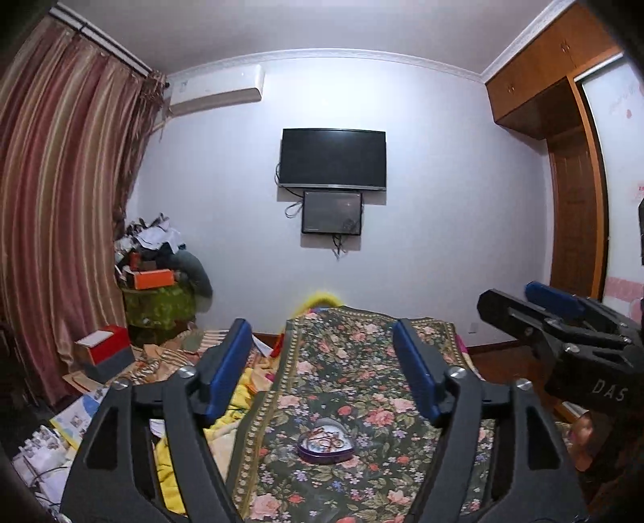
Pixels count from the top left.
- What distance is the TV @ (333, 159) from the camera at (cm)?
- Maybe 157cm.
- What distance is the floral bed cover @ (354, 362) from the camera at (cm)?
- Maybe 79cm.
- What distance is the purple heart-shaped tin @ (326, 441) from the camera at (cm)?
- Maybe 35cm.
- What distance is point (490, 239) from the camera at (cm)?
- Maybe 164cm.
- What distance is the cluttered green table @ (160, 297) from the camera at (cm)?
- Maybe 131cm.
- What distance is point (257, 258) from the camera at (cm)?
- Maybe 172cm.
